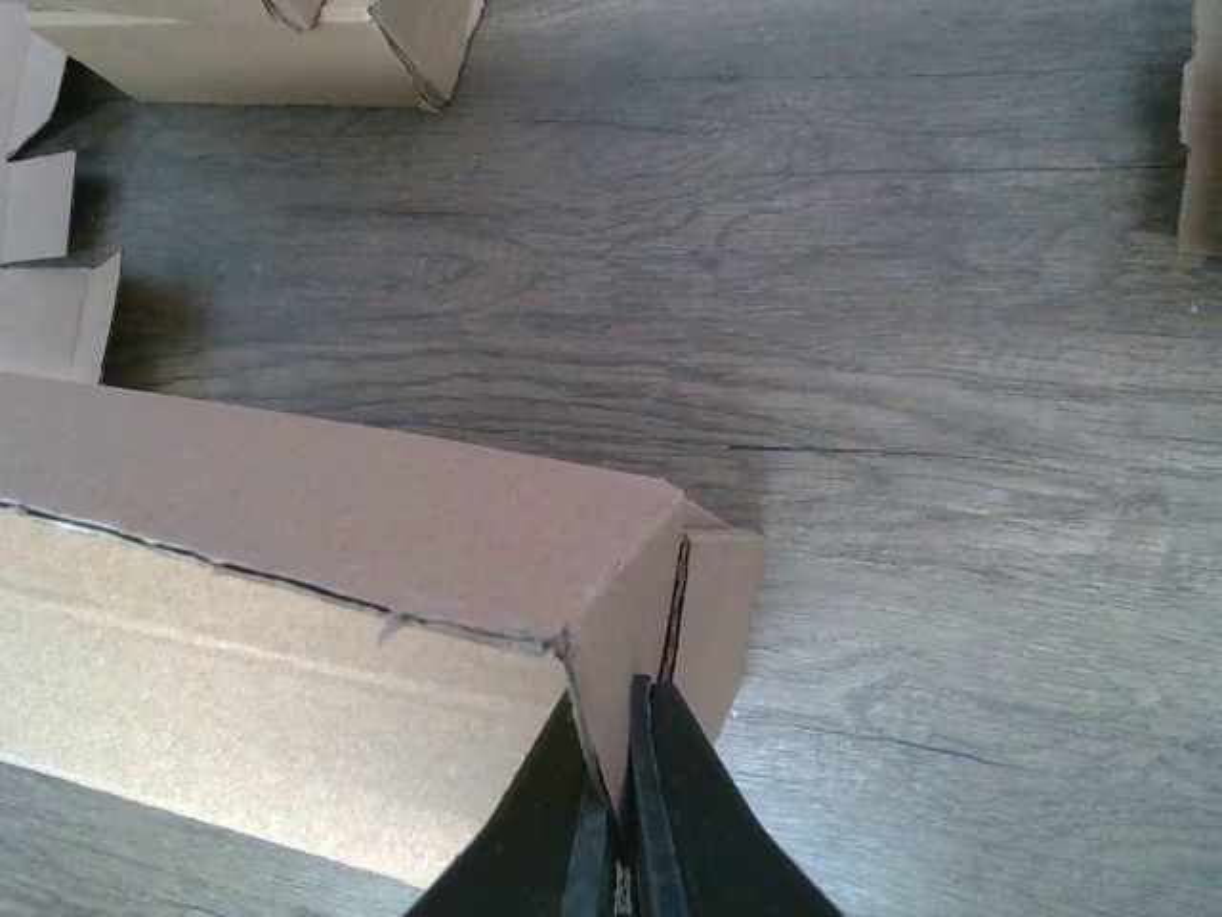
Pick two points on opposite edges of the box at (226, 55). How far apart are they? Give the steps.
True span: about 19.2 cm
Endpoints: (69, 55), (464, 55)
Span in pixels = 464 - 69 = 395 px
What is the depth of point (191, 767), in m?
0.156
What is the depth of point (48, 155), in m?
0.389
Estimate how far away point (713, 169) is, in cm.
30.8
